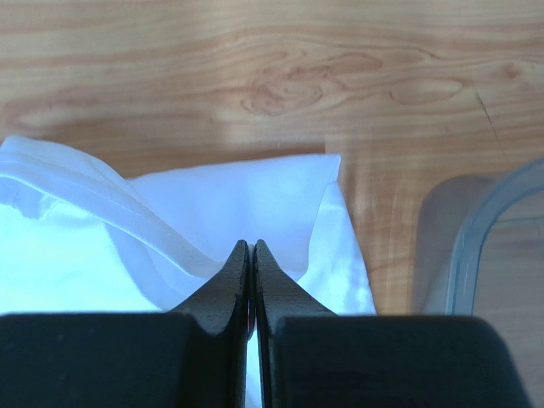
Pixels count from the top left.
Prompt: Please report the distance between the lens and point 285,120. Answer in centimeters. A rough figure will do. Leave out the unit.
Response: 21

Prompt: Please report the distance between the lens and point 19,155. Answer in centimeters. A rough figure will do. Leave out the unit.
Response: 18

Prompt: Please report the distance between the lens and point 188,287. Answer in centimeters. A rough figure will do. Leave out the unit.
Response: 23

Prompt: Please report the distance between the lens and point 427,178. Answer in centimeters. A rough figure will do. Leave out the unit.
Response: 23

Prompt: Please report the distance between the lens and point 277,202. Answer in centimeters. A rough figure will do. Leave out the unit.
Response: 22

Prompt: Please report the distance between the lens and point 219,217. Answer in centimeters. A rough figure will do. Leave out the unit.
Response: 22

